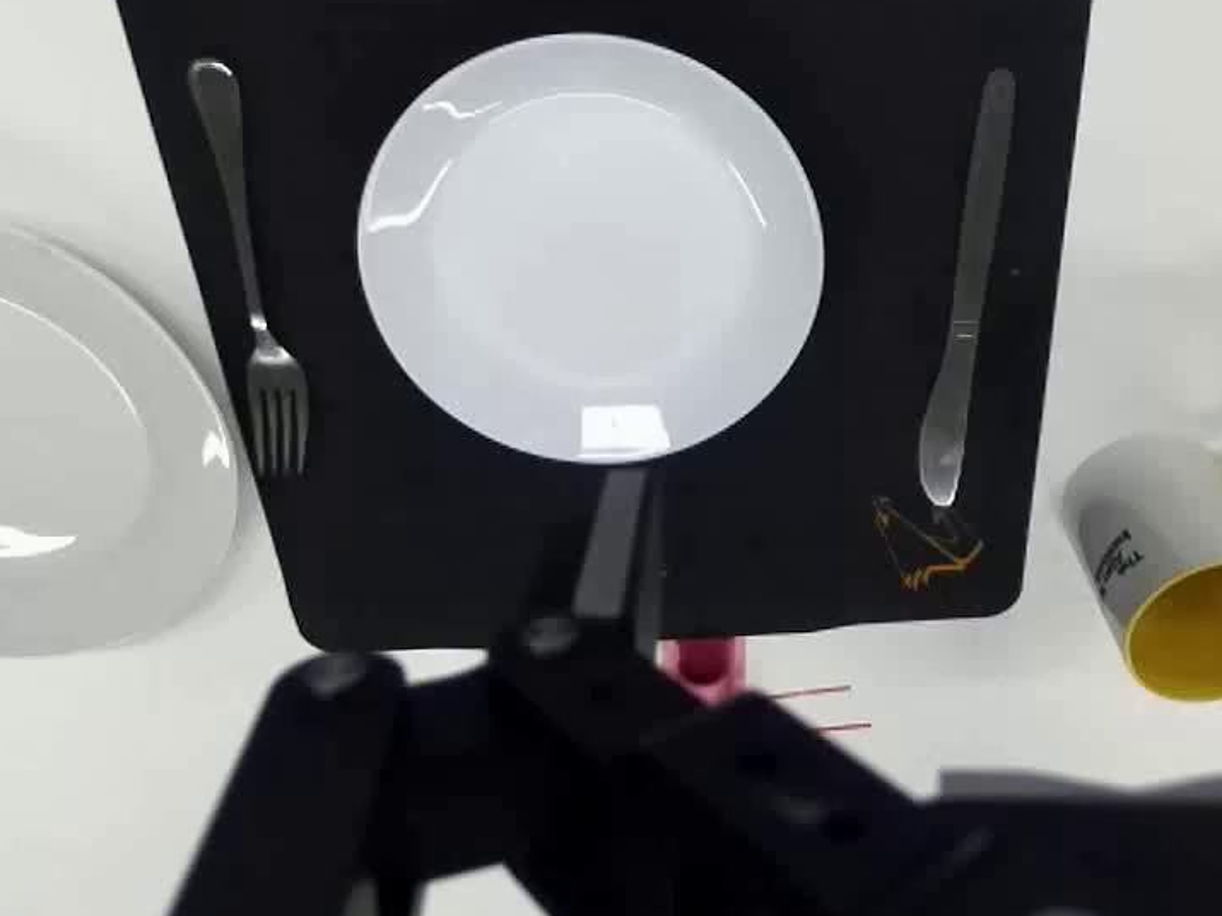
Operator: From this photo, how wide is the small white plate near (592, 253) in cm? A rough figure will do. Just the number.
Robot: 19
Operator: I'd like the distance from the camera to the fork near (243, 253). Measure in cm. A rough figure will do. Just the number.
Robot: 48
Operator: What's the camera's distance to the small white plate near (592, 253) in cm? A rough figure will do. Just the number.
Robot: 49
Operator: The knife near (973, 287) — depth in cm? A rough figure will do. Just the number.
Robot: 51
